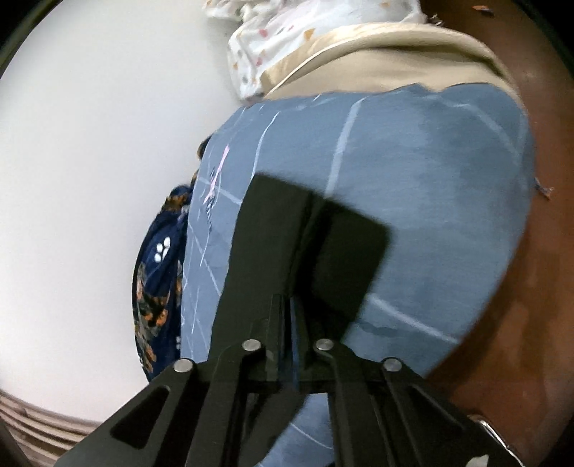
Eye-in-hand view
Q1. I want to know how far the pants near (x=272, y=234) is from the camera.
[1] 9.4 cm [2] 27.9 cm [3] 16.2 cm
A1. 3

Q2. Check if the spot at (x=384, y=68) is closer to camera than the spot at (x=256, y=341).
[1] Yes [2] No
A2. 2

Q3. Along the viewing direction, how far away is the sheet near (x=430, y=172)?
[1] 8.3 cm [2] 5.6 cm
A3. 1

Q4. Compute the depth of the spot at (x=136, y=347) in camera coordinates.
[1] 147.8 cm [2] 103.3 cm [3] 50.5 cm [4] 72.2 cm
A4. 4

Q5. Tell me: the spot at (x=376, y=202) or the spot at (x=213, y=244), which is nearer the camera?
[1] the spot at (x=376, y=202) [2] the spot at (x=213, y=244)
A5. 1

